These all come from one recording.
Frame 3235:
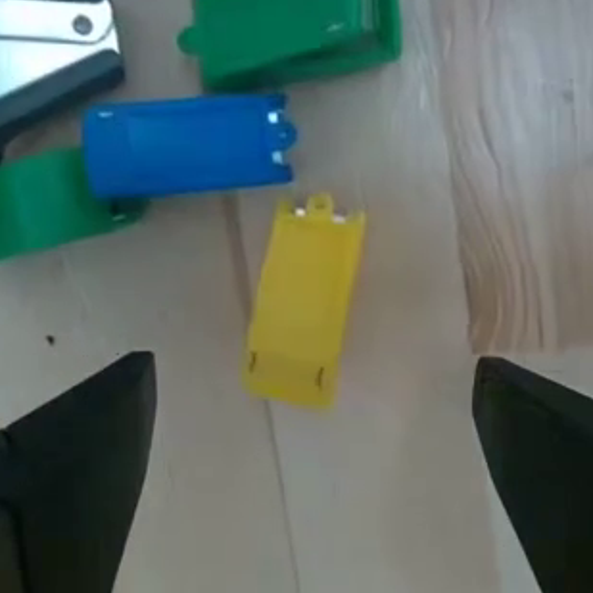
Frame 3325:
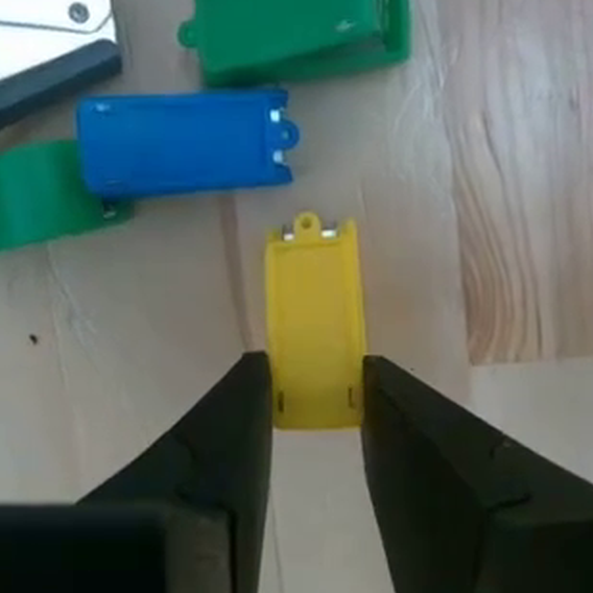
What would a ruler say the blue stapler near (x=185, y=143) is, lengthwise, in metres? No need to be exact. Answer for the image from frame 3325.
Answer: 0.04 meters
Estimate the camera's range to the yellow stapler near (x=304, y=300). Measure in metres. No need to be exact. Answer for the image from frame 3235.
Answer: 0.11 meters
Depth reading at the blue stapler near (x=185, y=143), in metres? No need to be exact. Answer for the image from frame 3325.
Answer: 0.11 meters
